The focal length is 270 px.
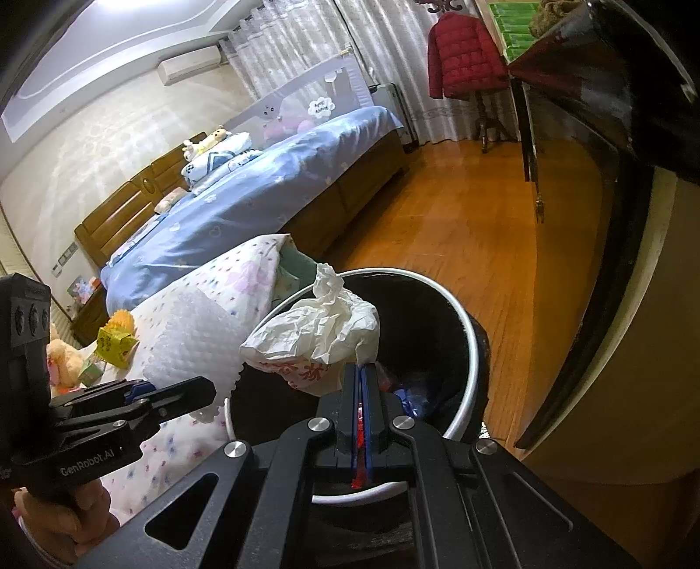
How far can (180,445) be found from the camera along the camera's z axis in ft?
0.523

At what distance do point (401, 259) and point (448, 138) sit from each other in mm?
1755

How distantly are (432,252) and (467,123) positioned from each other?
5.599 feet

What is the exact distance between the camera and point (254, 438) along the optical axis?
18.6cm

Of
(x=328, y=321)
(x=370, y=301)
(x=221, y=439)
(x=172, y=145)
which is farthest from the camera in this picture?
(x=172, y=145)

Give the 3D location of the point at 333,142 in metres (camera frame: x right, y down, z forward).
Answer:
(-0.100, -0.715, 1.072)

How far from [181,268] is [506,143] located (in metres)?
2.298

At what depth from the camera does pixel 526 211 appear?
97.6cm

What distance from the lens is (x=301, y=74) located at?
1458mm

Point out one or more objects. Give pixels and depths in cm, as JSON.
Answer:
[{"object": "paper bag", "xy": [314, 333], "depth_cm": 13.2}, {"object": "bin", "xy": [470, 350], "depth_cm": 15.9}]

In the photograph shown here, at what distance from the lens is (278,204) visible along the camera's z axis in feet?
2.900

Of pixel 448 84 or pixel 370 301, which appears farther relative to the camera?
pixel 448 84

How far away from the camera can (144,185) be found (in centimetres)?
186.9

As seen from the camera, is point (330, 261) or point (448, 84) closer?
point (330, 261)

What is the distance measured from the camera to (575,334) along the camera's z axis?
0.140m

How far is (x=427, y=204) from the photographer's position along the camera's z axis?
128.5cm

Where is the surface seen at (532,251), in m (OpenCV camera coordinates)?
(0.637, -0.180, 0.814)

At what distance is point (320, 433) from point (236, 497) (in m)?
0.033
